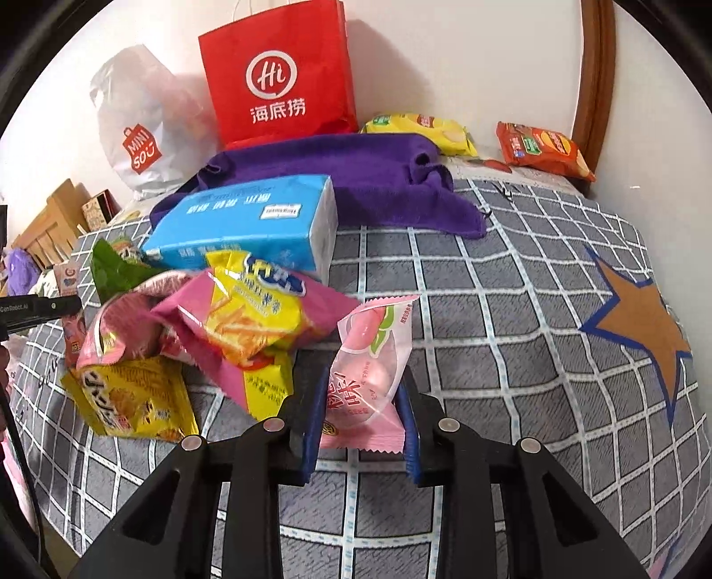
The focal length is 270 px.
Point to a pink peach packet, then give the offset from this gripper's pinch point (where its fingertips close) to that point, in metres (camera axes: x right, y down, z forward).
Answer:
[371, 364], offset (0.003, -0.012, -0.022)

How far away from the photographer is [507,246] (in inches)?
8.46

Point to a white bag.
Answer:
(142, 133)

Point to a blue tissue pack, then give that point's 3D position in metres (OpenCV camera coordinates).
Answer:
(249, 222), at (-0.075, -0.053, 0.166)

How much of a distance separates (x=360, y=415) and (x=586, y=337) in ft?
0.57

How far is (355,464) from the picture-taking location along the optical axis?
11.5 centimetres

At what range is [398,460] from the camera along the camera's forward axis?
115 millimetres

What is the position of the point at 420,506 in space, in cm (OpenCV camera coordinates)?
(2.8, 9.6, 10.0)

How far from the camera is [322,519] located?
0.10 metres

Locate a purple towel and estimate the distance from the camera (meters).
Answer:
[356, 174], 0.319 meters

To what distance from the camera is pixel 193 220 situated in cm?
17.7

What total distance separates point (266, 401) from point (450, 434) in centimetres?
9.5

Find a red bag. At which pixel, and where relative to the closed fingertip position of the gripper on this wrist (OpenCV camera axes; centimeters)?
(276, 75), offset (-12.9, -37.4, 15.9)

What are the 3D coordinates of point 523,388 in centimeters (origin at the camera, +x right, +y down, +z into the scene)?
(9.4, 5.0, 13.5)

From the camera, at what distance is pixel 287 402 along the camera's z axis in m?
0.09

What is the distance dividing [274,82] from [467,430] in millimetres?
462

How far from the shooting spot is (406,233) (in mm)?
237

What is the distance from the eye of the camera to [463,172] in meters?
0.33

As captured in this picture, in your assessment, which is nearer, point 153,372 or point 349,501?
point 349,501

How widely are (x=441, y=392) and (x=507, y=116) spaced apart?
1.765 feet

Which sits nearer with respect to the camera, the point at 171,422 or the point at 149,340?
the point at 171,422

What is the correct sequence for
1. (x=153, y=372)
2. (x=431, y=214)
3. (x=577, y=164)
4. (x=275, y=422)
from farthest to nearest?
1. (x=577, y=164)
2. (x=431, y=214)
3. (x=153, y=372)
4. (x=275, y=422)
